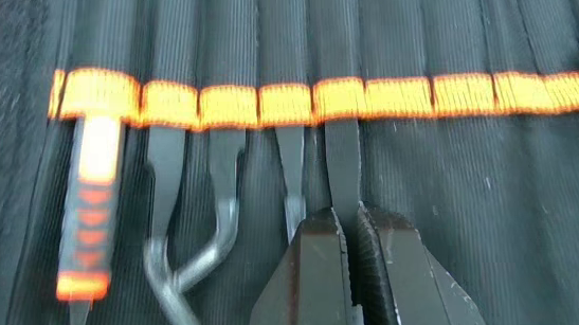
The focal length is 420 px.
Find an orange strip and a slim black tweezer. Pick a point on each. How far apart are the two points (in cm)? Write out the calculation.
Orange strip: pixel (398, 94), depth ≈ 10.8 cm
Slim black tweezer: pixel (341, 163), depth ≈ 10.2 cm
Offset in the image plane ≈ 2.4 cm
Depth offset = 10.8 − 10.2 = 0.6 cm
Straight-line distance = √(offset in the image plane² + depth offset²) = √(2.4² + 0.6²) = 2.5 cm
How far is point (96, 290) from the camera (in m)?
0.086
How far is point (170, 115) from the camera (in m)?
0.103
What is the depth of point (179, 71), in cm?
10.8
